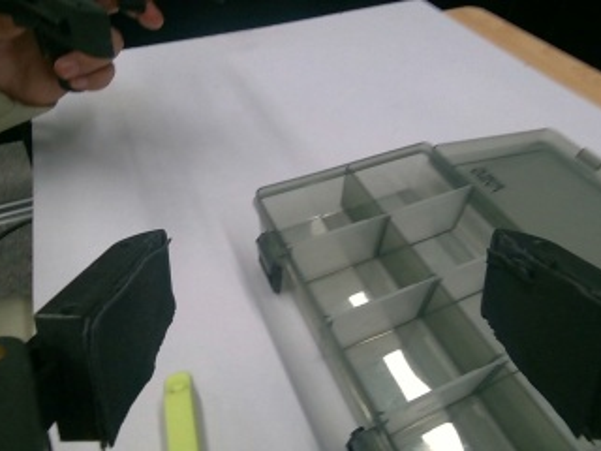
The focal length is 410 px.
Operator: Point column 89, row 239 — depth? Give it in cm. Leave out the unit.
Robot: 27.6
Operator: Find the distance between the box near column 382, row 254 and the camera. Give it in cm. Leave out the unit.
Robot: 26.1
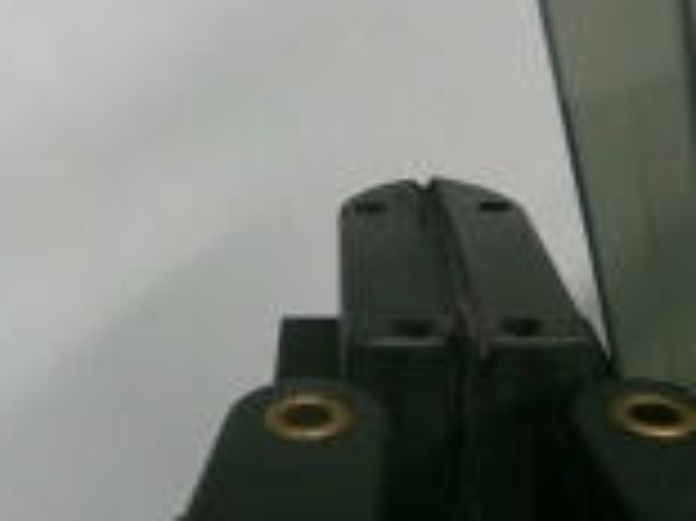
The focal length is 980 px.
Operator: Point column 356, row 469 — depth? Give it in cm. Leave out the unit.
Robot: 6.9
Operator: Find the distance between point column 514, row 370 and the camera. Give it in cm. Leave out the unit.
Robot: 7.9
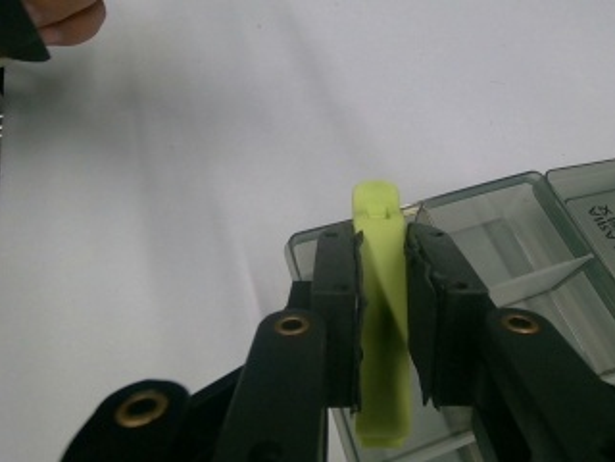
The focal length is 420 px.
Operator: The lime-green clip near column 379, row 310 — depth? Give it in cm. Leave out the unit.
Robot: 8.6
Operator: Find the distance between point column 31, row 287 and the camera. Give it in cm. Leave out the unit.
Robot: 21.9
